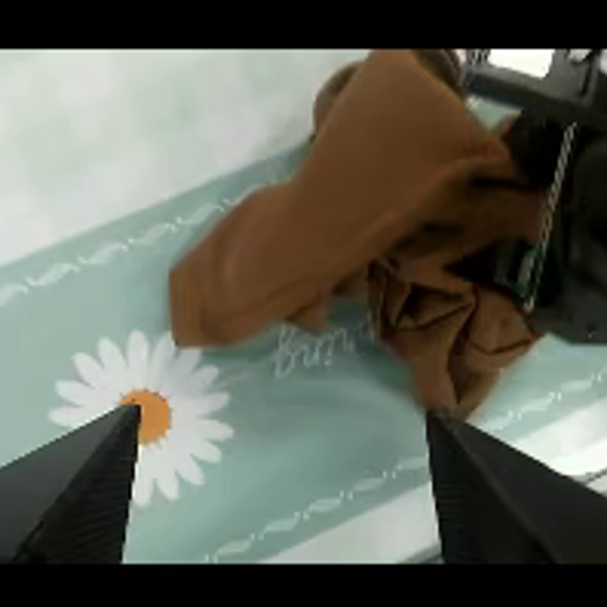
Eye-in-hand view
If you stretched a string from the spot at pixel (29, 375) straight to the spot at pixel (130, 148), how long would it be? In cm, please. 16.3
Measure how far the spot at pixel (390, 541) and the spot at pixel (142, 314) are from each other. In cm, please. 24.1
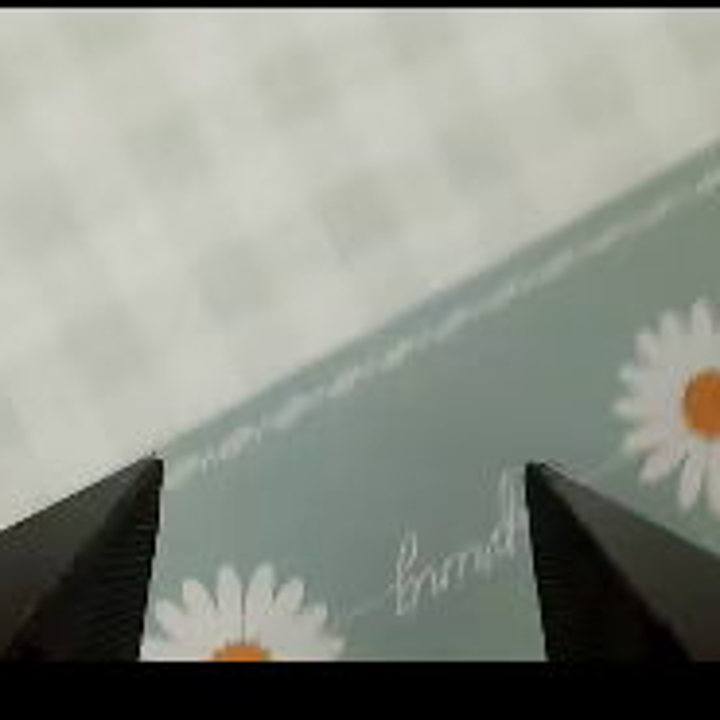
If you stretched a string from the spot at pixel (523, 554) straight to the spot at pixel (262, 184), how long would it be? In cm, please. 26.0
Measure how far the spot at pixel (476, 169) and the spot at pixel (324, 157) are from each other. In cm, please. 8.9
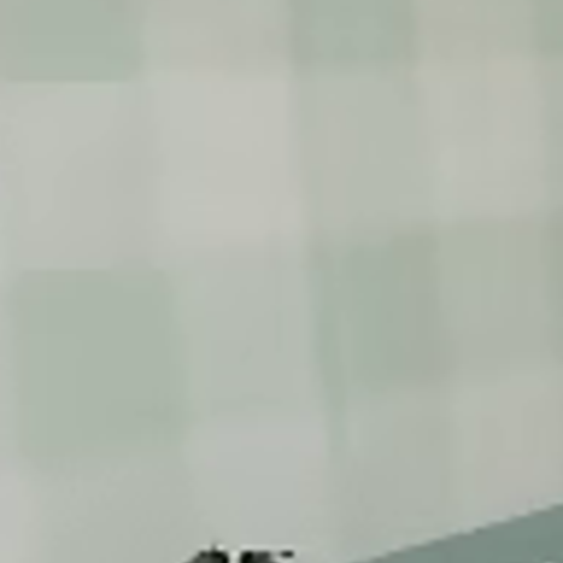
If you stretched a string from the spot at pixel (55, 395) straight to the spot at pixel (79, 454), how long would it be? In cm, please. 1.4
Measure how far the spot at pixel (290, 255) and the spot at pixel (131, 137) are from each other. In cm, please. 4.9
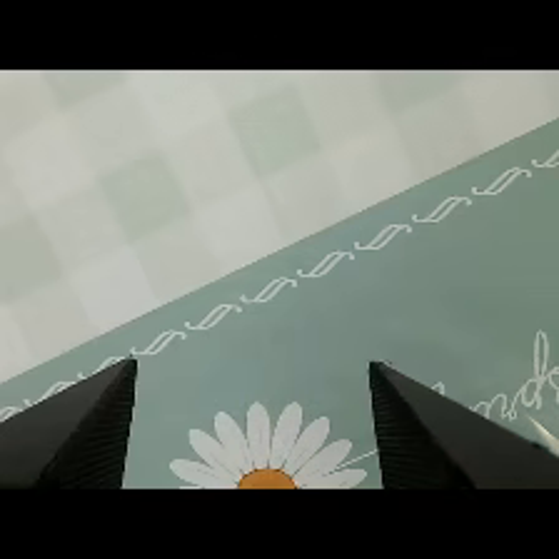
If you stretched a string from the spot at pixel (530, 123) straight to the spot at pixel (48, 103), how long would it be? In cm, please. 26.0
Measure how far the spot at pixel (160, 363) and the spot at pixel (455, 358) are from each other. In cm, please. 17.0
